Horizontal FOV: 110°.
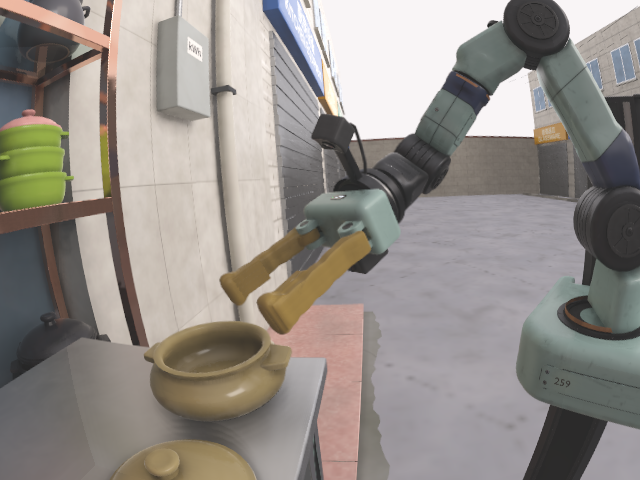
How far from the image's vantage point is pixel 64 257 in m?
0.79

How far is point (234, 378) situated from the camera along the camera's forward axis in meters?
0.33

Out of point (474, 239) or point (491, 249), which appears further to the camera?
point (474, 239)

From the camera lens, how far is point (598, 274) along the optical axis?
28.8 cm

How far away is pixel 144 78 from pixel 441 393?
204.9cm

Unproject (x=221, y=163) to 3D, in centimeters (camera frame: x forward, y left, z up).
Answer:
(173.8, 54.0, 42.0)

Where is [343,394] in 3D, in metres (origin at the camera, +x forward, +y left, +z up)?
(1.600, -0.122, -0.803)

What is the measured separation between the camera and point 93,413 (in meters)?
0.32

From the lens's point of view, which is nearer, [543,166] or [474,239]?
[474,239]

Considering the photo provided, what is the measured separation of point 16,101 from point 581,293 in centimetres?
135.7

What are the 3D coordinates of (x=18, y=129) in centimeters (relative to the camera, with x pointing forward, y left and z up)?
(48.4, 65.7, 24.1)

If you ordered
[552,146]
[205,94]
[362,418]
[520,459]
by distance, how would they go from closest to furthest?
[520,459]
[205,94]
[362,418]
[552,146]

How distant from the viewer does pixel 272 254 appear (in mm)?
297

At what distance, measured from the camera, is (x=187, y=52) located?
1.17 m

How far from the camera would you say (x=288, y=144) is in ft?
10.85

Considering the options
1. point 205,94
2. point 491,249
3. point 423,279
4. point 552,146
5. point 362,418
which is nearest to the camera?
point 205,94

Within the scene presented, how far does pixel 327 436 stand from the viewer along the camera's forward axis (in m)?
1.29

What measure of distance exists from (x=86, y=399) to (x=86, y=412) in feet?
0.11

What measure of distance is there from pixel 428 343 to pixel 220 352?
2011 millimetres

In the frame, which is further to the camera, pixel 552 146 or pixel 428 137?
pixel 552 146

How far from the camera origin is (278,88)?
3003 millimetres

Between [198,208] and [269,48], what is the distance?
2.15m

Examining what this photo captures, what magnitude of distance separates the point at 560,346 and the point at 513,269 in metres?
3.93
